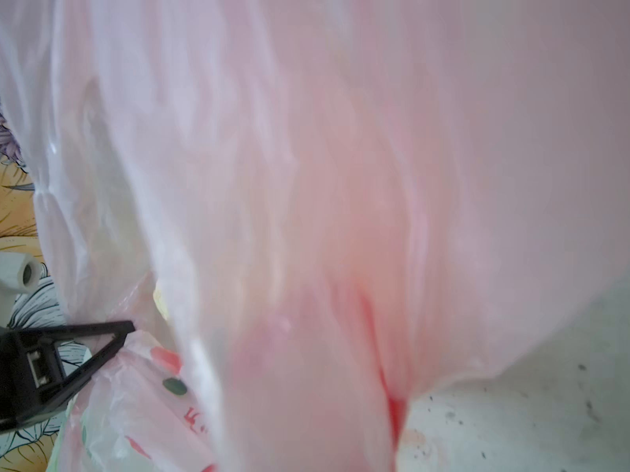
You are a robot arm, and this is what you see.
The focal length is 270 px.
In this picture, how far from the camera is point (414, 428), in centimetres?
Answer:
It's 13.7 cm away.
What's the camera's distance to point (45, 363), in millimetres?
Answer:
209 mm or so.
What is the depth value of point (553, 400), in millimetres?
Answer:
Close to 109 mm.
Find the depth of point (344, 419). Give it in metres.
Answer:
0.128 m.
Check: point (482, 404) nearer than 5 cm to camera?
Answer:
Nope
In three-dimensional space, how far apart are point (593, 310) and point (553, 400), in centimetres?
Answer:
Straight line: 4.0 cm.
